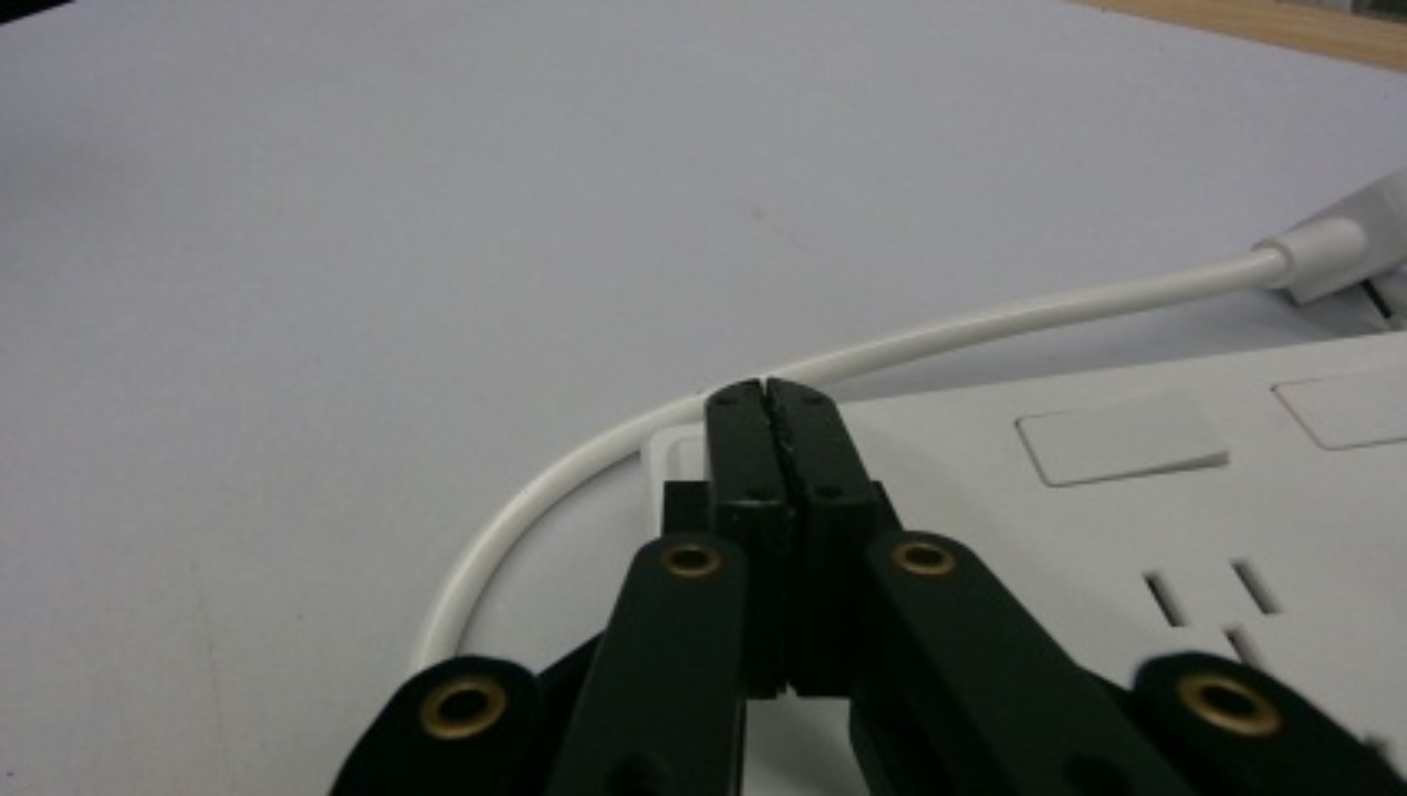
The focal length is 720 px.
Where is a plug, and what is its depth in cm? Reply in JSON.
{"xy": [1345, 247], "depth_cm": 14.4}
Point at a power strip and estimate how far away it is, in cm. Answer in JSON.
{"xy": [1212, 538], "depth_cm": 10.4}
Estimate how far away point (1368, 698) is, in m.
0.088
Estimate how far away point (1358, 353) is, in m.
0.123
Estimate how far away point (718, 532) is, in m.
0.077
